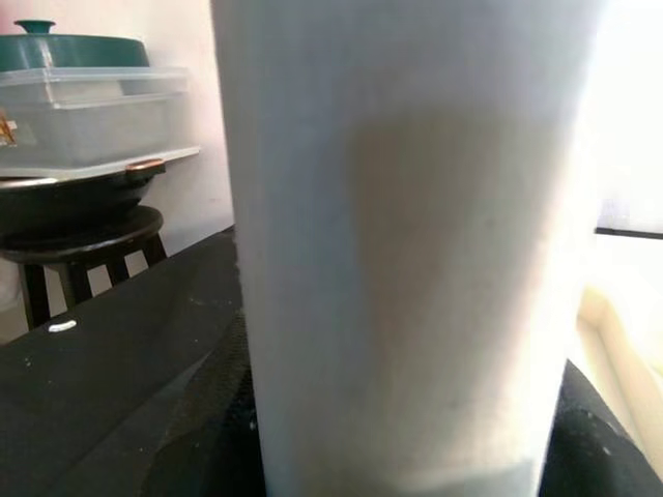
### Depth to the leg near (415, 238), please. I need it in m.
0.050 meters

